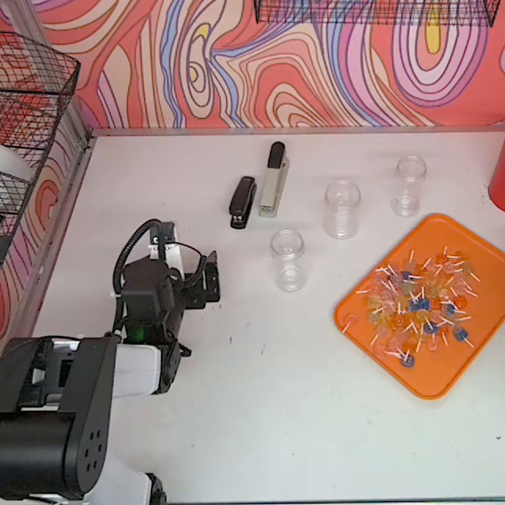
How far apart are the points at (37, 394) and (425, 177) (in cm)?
69.4
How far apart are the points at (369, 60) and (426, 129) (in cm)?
21.4
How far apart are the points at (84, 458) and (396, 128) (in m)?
0.94
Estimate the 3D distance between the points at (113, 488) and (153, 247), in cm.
31.7
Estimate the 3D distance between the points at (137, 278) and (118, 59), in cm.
56.3
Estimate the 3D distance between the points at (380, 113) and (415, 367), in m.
0.56
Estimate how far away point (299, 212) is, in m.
1.09
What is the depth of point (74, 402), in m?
0.47
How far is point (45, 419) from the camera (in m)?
0.47
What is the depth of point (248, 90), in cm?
119.2
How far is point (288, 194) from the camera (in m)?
1.13
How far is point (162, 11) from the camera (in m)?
1.05
